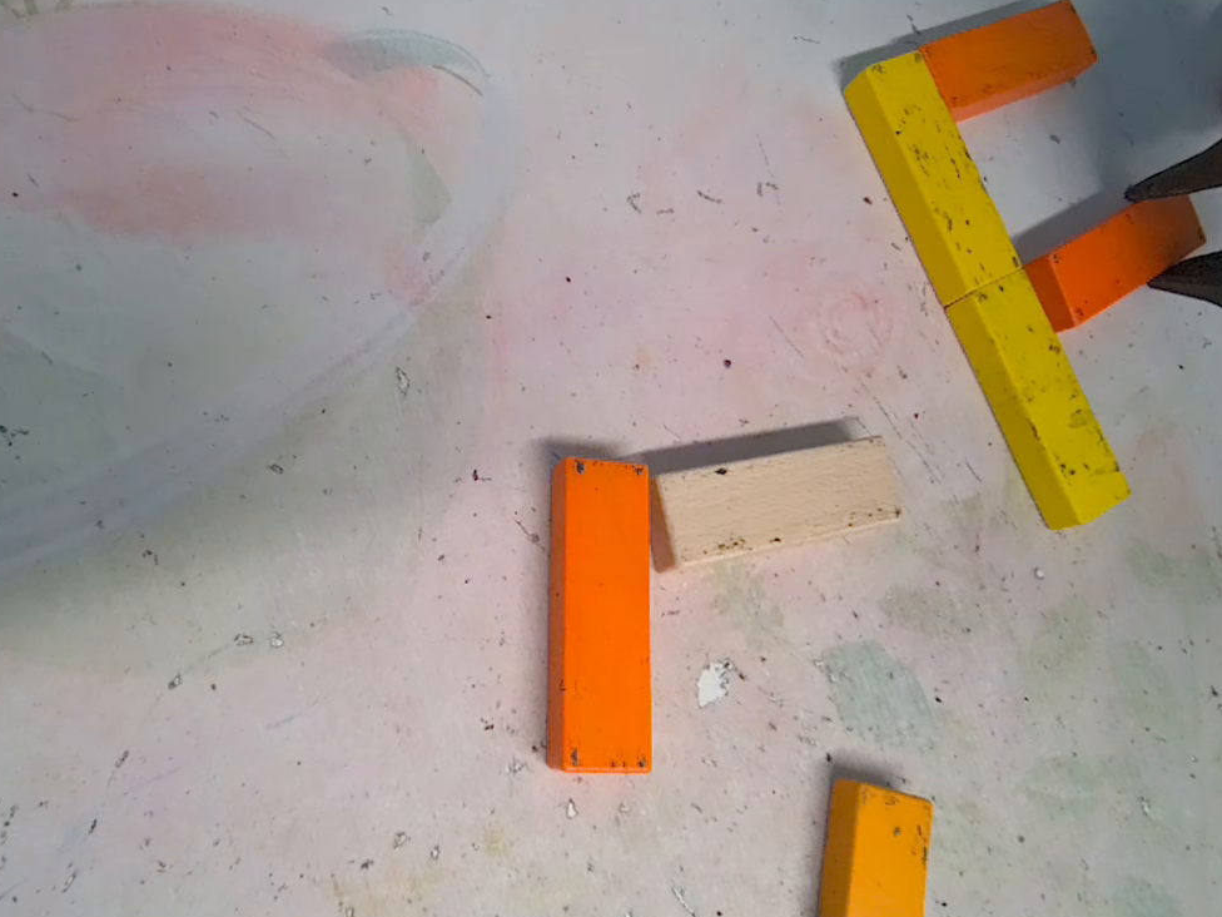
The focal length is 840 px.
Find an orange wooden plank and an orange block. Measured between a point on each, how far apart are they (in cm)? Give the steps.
Orange wooden plank: pixel (1146, 238), depth ~ 33.6 cm
Orange block: pixel (595, 489), depth ~ 25.9 cm
Gap in the image plane ~ 24.7 cm
Depth gap = 33.6 - 25.9 = 7.7 cm
Straight-line distance = sqrt(gap in the image plane**2 + depth gap**2) = sqrt(24.7**2 + 7.7**2) = 25.9 cm
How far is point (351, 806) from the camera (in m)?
0.239
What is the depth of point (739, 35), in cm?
32.0
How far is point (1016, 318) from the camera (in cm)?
31.3
